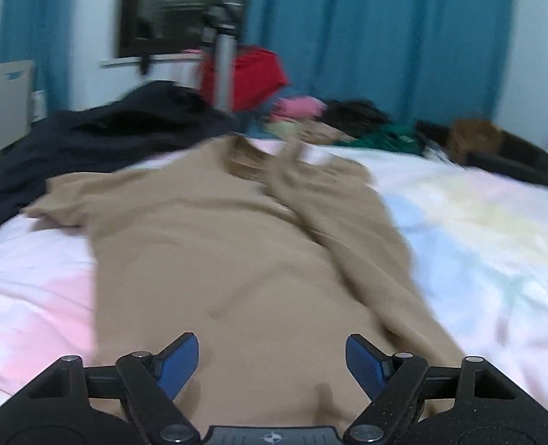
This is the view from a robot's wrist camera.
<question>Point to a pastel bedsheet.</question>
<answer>487,241</answer>
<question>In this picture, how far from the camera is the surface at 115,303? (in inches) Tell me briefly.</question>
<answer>9.9 in, roughly.</answer>
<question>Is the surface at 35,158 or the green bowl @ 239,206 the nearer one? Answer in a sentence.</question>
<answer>I don't see the green bowl anywhere in the frame.</answer>
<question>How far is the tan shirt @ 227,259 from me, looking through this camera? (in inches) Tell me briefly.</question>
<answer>Somewhere near 12.1 in.</answer>
